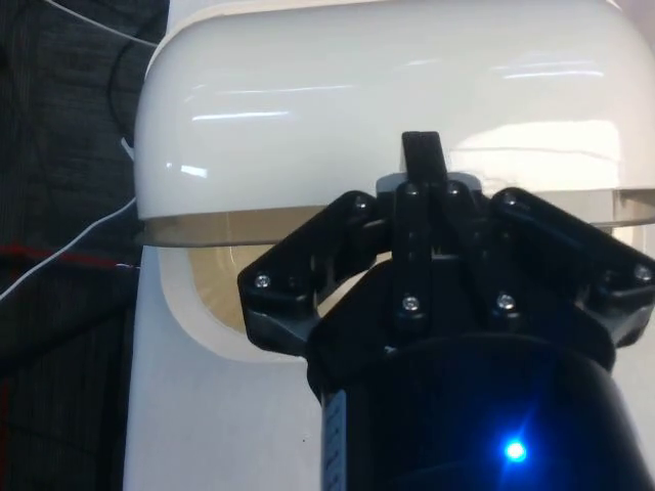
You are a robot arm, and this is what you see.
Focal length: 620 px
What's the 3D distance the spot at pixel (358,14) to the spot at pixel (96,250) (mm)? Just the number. 1262
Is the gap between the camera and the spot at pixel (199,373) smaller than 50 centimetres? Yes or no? no
